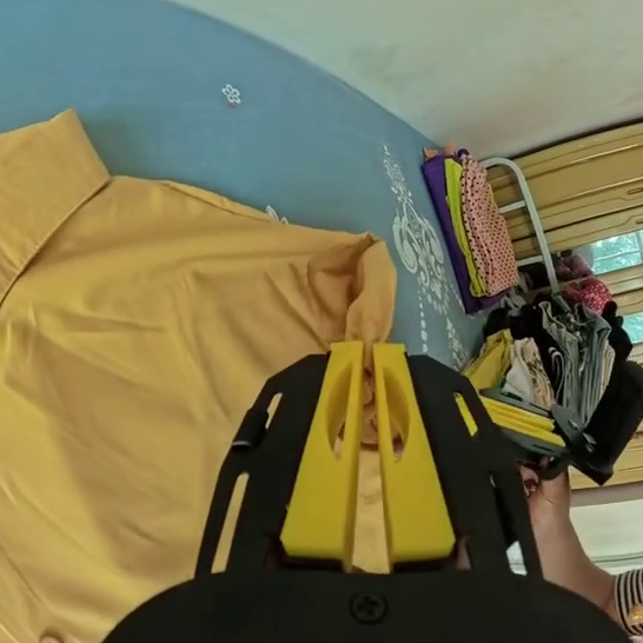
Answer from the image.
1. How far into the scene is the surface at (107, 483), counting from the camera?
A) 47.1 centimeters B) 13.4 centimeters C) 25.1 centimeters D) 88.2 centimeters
B
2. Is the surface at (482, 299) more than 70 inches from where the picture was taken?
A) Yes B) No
B
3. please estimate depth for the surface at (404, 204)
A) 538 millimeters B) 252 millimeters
A
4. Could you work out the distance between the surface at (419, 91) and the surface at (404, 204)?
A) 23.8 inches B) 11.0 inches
B
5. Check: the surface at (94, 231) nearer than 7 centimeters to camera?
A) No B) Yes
A
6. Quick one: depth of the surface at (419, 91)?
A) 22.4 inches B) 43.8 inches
A
